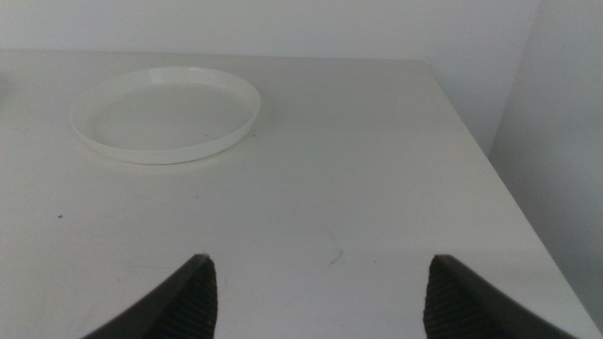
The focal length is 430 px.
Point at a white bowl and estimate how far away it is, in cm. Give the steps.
Pixel: (166, 112)
Edge pixels: (70, 119), (258, 110)
Apparent size = √((258 − 70)² + (119 − 110)²) = 188 px
Actual size ≈ 18.6 cm
Distance = focal length × actual size / apparent size = 430 × 18.6 / 188 = 42.5 cm
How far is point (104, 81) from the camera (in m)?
0.483
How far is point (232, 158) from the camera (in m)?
0.405
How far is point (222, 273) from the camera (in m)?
0.295
